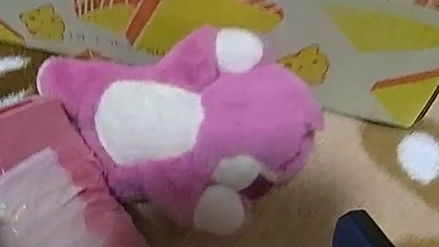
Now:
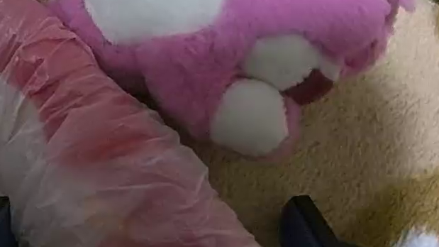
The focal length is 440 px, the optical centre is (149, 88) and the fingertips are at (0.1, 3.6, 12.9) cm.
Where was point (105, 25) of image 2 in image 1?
[114, 152]
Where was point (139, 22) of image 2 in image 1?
[139, 149]
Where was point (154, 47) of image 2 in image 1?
[150, 166]
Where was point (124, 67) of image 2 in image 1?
[128, 180]
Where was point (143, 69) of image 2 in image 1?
[142, 181]
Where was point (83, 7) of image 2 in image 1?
[97, 139]
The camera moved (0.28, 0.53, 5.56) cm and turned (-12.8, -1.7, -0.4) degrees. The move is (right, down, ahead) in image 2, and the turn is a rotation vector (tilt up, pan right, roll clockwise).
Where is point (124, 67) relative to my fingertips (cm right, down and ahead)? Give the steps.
Same point in image 1: (128, 180)
Lens distortion: too large to triangulate
Depth ~ 11.6 cm
Right of the camera = (x - centre x) * depth / focal length = (124 - 149) * 11.6 / 440 = -0.7 cm
Down from the camera = (y - centre y) * depth / focal length = (67 - 88) * 11.6 / 440 = -0.6 cm
Offset = (right, down, depth) - fingertips = (-0.7, -0.6, 11.6) - (0.1, 3.6, 12.9) = (-0.8, -4.2, -1.3) cm
Between the fingers? no
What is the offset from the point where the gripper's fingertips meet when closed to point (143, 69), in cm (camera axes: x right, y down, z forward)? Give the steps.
Same point in image 1: (142, 181)
Lens distortion: too large to triangulate
Depth ~ 11.3 cm
Right of the camera = (x - centre x) * depth / focal length = (143 - 149) * 11.3 / 440 = -0.2 cm
Down from the camera = (y - centre y) * depth / focal length = (69 - 88) * 11.3 / 440 = -0.5 cm
Offset = (right, down, depth) - fingertips = (-0.2, -0.5, 11.3) - (0.1, 3.6, 12.9) = (-0.3, -4.1, -1.6) cm
Between the fingers? no
